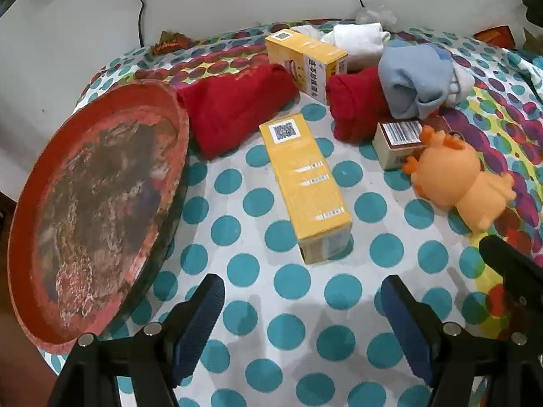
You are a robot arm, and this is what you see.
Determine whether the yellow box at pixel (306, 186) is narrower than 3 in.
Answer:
yep
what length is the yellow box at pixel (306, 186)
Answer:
9.4 cm
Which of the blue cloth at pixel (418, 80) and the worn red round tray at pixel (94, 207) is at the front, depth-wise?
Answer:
the blue cloth
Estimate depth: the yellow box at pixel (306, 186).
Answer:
13.7 cm
